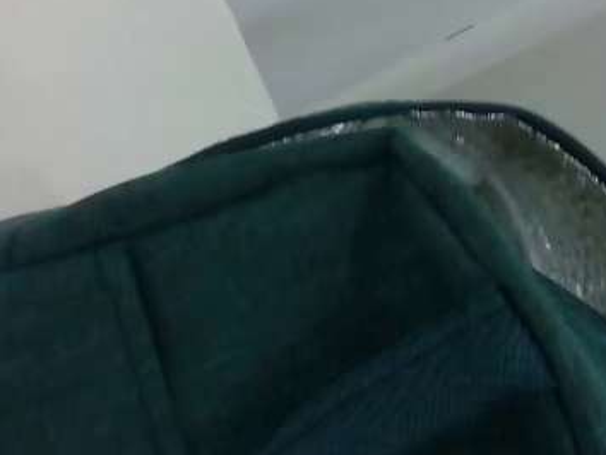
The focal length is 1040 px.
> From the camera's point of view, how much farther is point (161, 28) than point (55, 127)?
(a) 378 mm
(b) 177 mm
b
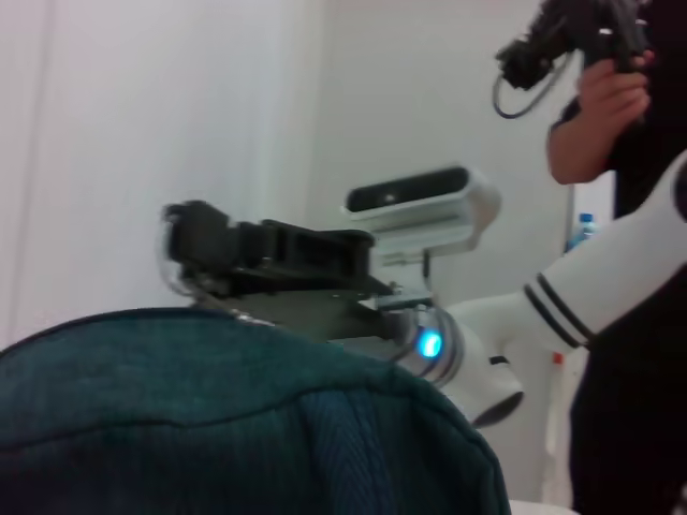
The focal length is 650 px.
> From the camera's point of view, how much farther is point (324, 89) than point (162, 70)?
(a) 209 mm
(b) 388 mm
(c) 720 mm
c
